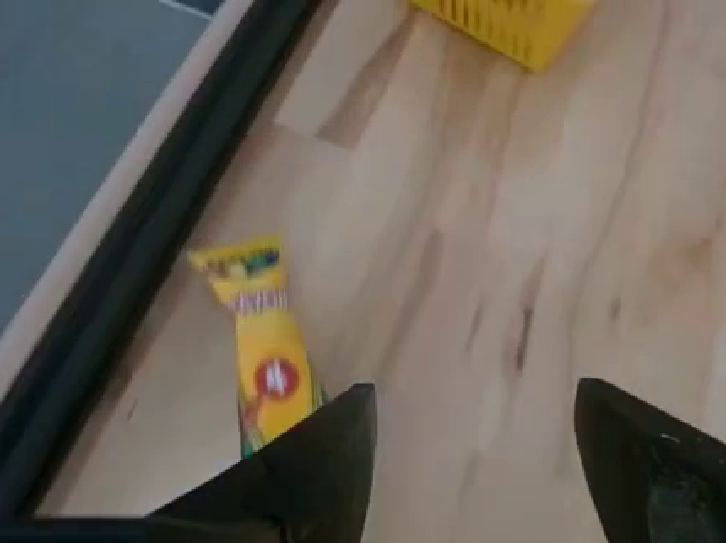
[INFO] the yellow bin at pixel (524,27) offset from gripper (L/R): Right by 0.032 meters
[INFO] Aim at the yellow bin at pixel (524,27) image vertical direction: Up
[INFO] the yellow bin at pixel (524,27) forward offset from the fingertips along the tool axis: 0.184 meters
